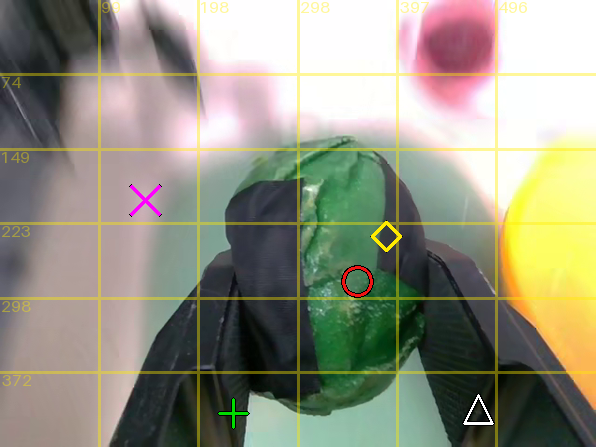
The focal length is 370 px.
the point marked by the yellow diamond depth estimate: 71 mm.
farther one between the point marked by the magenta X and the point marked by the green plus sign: The point marked by the magenta X.
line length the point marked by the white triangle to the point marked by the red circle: 29 mm.
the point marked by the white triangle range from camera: 61 mm.
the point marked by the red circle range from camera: 67 mm.
